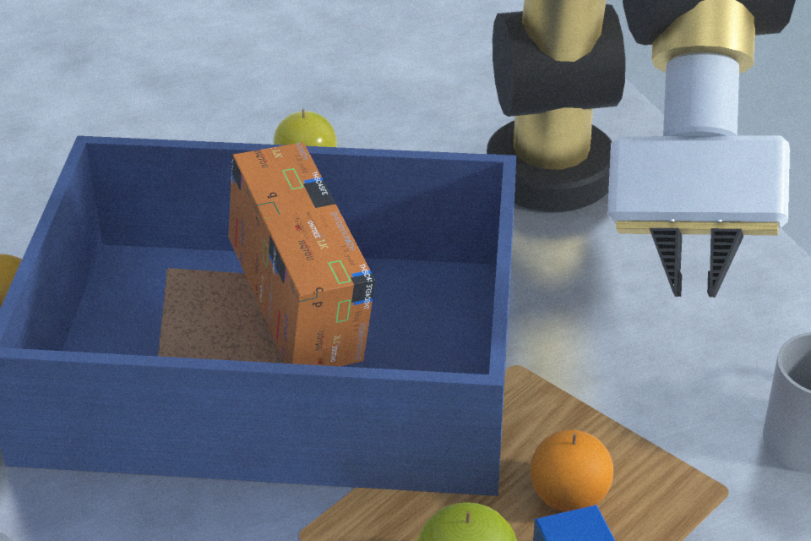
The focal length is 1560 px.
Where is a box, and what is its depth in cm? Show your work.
Location: (299, 257)
Edge pixels: (253, 151), (348, 364)
Apparent size = sqrt((348 - 253)^2 + (364 - 151)^2) = 233 px
Actual size: about 18.8 cm
Distance = focal length * actual size / apparent size = 1560 * 18.8 / 233 = 125.9 cm
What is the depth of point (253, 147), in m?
1.406
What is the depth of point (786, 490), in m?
1.241
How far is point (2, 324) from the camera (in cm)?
121.9
